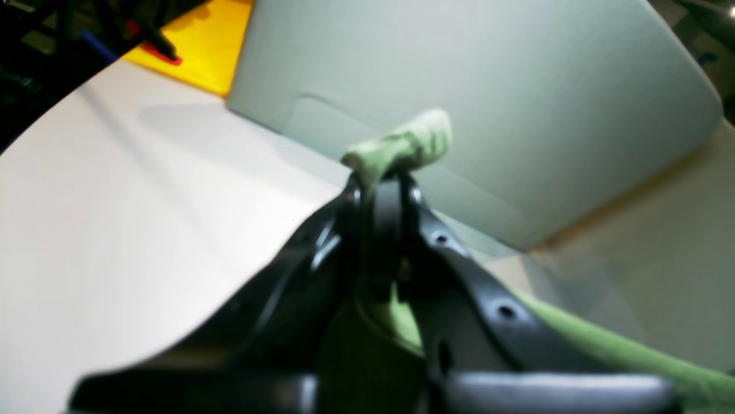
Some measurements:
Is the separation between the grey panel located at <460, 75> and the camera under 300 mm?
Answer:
No
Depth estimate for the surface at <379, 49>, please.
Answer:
About 453 mm
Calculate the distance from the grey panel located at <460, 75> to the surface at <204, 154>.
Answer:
About 404 mm
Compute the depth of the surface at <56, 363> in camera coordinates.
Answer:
About 257 mm
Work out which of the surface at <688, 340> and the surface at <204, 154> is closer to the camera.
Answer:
The surface at <204, 154>
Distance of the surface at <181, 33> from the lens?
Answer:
About 627 mm
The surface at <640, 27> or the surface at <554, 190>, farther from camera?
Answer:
The surface at <554, 190>
